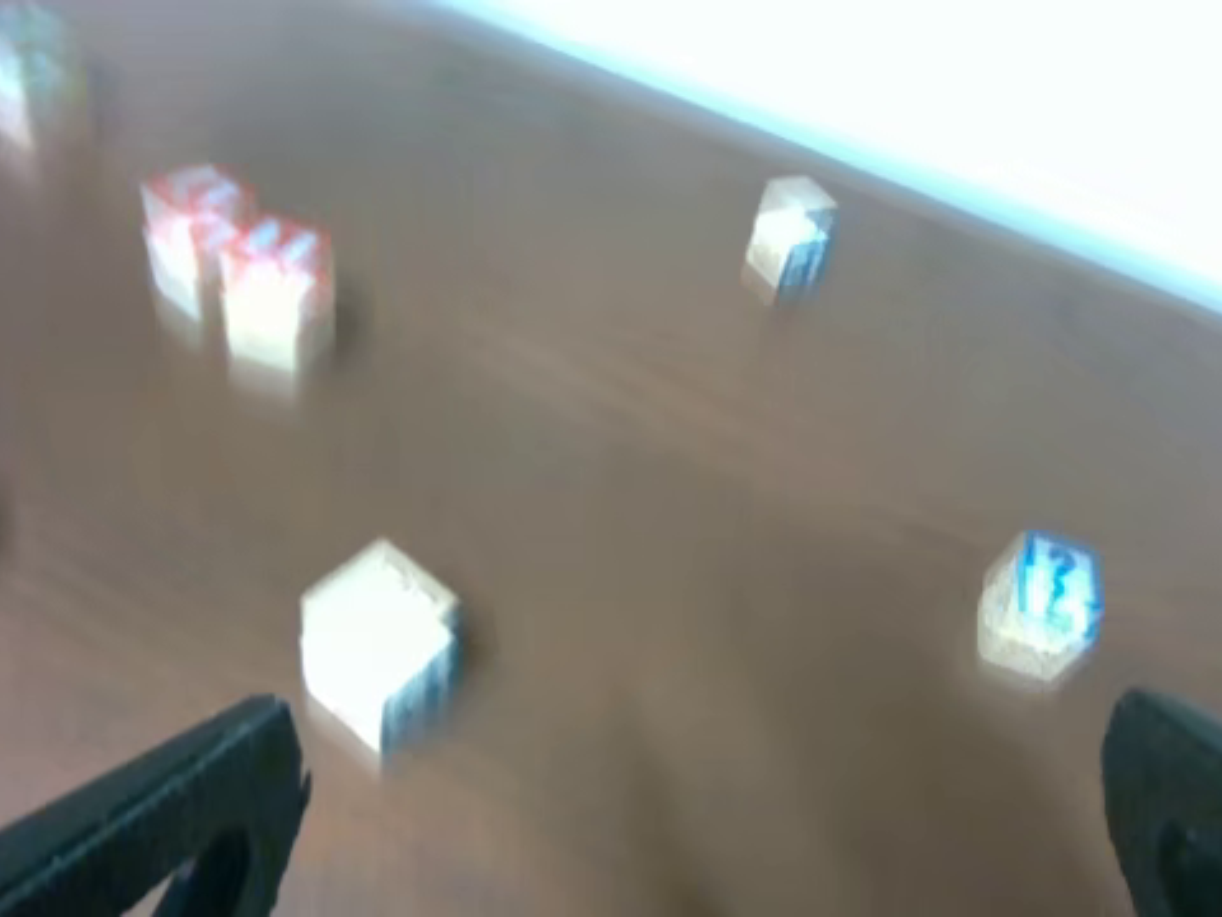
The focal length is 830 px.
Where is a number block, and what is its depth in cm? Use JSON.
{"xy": [790, 240], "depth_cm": 44.1}
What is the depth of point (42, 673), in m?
0.228
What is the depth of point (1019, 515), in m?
0.373
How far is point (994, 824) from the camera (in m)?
0.265
